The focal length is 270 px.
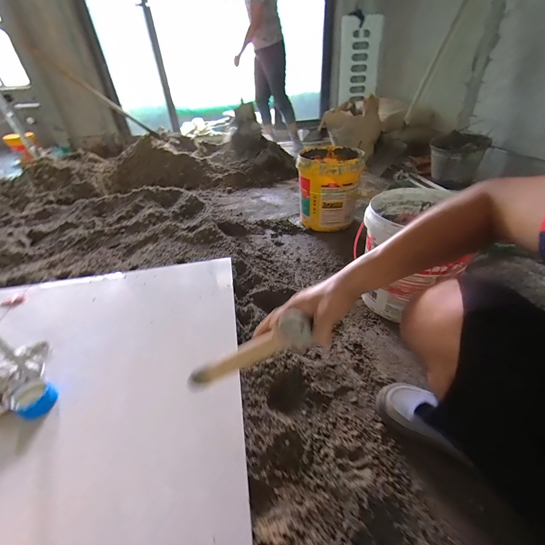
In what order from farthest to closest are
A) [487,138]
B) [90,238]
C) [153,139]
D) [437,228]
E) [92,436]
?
[153,139]
[487,138]
[90,238]
[92,436]
[437,228]

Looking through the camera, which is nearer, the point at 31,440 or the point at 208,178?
the point at 31,440

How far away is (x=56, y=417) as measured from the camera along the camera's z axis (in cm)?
62.0

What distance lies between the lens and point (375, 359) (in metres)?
0.775

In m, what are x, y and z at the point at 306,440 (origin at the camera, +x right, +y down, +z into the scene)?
(0.073, 0.361, 0.588)

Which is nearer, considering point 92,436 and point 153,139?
point 92,436

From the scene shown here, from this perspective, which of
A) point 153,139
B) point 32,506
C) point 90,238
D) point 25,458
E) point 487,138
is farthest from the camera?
point 153,139

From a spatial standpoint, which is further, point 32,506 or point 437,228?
point 32,506

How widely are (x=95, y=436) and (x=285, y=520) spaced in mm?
452

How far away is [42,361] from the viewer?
2.371 ft

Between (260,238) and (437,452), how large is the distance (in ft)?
3.495

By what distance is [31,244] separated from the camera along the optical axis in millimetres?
1326

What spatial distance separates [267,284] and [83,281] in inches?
27.58

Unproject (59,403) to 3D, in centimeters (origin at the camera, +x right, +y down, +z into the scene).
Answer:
(-50.1, 30.8, 64.5)

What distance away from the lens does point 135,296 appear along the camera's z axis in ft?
3.009

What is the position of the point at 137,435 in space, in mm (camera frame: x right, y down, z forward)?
(-321, 386, 652)

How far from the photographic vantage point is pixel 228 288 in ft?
3.135

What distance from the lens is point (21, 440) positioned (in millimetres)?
567

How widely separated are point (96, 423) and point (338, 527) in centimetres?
55.8

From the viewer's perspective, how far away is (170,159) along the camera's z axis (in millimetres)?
2212

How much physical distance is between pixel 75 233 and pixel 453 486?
5.458 ft

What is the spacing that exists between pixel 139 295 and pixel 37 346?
292 millimetres

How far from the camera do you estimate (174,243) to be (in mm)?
1208
